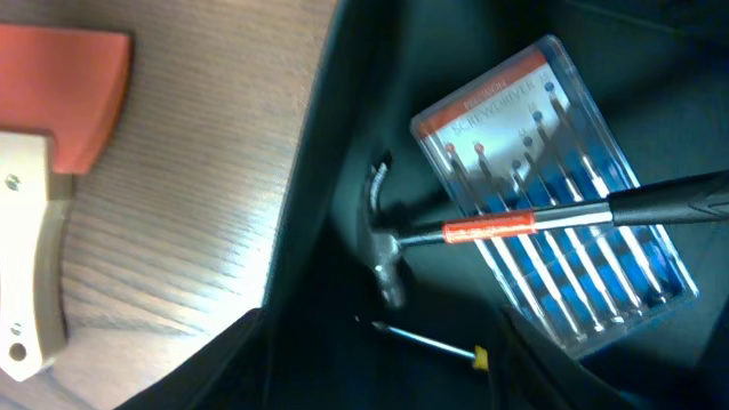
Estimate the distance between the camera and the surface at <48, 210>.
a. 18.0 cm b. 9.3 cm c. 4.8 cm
a
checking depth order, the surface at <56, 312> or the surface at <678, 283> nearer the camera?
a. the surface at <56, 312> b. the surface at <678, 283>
b
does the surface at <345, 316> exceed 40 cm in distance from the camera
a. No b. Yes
a
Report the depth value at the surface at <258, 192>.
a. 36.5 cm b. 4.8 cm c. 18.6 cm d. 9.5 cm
c
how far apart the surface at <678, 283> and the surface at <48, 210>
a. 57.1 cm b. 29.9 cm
b
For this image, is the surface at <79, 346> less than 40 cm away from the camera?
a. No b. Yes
b
